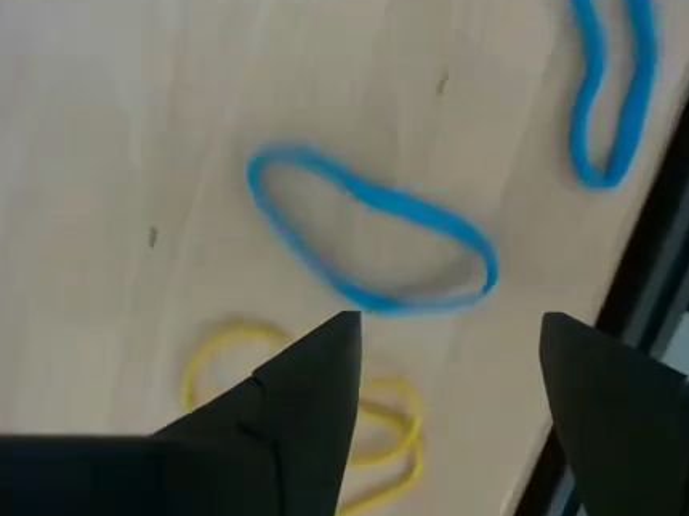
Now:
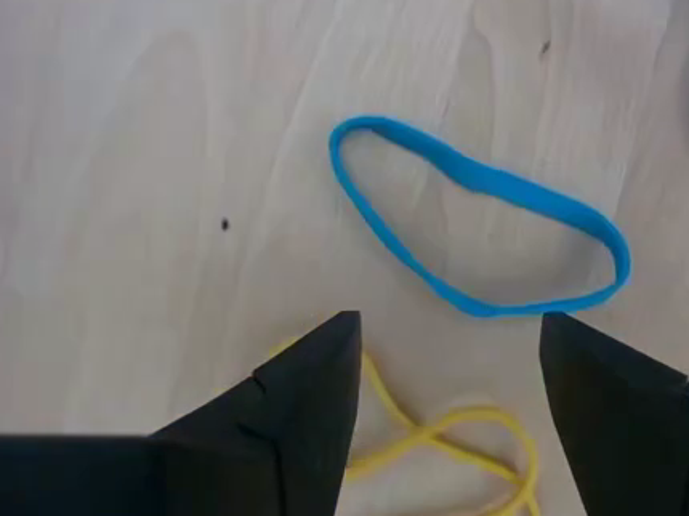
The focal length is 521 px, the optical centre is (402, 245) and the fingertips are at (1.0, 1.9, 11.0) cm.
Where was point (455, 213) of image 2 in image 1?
[359, 225]
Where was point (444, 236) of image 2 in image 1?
[349, 243]
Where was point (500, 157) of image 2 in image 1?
[401, 179]
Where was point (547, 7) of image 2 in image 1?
[445, 48]
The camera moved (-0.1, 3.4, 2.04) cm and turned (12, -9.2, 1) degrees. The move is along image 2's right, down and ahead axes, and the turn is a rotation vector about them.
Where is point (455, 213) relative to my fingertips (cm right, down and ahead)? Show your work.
In image 1: (359, 225)
Lens distortion: small
Corrected for the turn = (359, 225) rotated by (-12, 9.2, -1) degrees = (444, 335)
Shift in y = 335 - 213 = 122 px
Pixels from centre = 335 - 245 = 90 px
Depth = (focal length * move down - pixels from centre * move ahead) / shift = (521 * 3.4 - 90 * 2.04) / 122 = (1771.4 - 183.6) / 122 = 1587.8 / 122 = 13.0 cm
Right of the camera = (x - centre x) * depth / focal length = (455 - 402) * 13.0 / 521 = 1.3 cm
Down from the camera = (y - centre y) * depth / focal length = (213 - 245) * 13.0 / 521 = -0.8 cm
From the fingertips = (right, down, depth) - fingertips = (1.3, -0.8, 13.0) - (1.0, 1.9, 11.0) = (0.3, -2.7, 2.0) cm
Would closing now pinch that exact spot? no
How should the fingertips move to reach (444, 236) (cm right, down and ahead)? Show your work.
In image 1: (349, 243)
Lens distortion: small
Corrected for the turn = (349, 243) rotated by (-12, 9.2, -1) degrees = (434, 354)
Shift in y = 354 - 236 = 118 px
Pixels from centre = 354 - 245 = 109 px
Depth = (focal length * move down - pixels from centre * move ahead) / shift = (521 * 3.4 - 109 * 2.04) / 118 = (1771.4 - 222.36) / 118 = 1549.04 / 118 = 13.1 cm
Right of the camera = (x - centre x) * depth / focal length = (444 - 402) * 13.1 / 521 = 1.1 cm
Down from the camera = (y - centre y) * depth / focal length = (236 - 245) * 13.1 / 521 = -0.2 cm
From the fingertips = (right, down, depth) - fingertips = (1.1, -0.2, 13.1) - (1.0, 1.9, 11.0) = (0.1, -2.1, 2.1) cm
Would closing now pinch that exact spot? no
